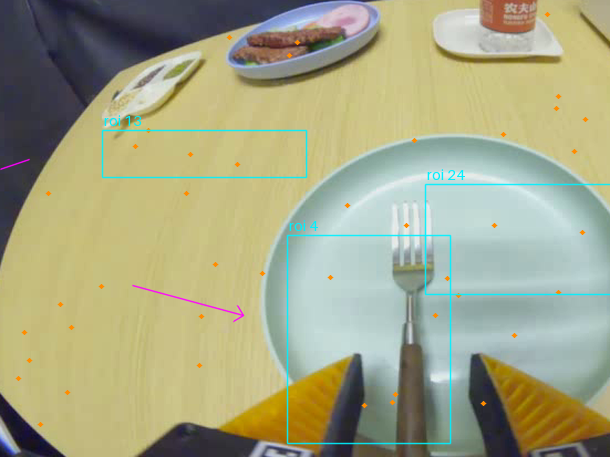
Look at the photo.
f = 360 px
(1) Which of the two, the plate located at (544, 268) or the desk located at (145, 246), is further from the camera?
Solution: The desk.
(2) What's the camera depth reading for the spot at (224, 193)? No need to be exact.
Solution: About 30 centimeters.
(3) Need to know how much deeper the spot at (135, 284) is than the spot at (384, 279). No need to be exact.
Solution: About 8 centimeters.
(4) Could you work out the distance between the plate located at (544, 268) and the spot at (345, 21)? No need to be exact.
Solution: About 45 centimeters.
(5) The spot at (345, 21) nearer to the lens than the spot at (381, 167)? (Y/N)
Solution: N.
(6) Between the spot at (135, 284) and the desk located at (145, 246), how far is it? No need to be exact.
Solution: About 4 centimeters.
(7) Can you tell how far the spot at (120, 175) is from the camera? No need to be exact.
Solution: About 40 centimeters.
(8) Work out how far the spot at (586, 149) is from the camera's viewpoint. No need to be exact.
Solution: About 20 centimeters.
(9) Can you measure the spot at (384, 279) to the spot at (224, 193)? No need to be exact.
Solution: About 17 centimeters.
